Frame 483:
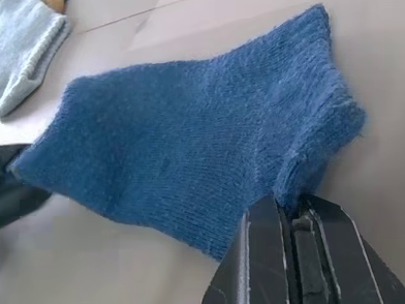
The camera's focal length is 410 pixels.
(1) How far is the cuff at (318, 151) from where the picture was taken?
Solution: That's 3.8in.
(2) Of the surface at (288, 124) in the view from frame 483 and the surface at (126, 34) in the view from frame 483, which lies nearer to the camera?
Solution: Looks like the surface at (288, 124) in the view from frame 483.
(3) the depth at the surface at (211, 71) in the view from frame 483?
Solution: About 6.0in.
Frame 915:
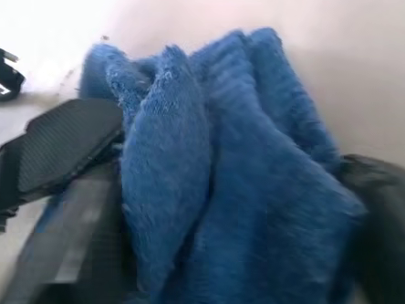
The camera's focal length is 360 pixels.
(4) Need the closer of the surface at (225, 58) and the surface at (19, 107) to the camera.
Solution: The surface at (225, 58) is the nearer one.
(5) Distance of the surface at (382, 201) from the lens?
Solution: The depth is 2.7in.
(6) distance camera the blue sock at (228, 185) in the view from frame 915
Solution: About 3.3in.
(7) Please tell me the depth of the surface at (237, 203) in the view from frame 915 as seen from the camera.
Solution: Depth: 3.2in.
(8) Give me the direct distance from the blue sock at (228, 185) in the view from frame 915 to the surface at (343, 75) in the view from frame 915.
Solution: ~2.2in
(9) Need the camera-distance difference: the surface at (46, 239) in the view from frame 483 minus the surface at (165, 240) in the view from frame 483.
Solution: The gap is 2.3in.
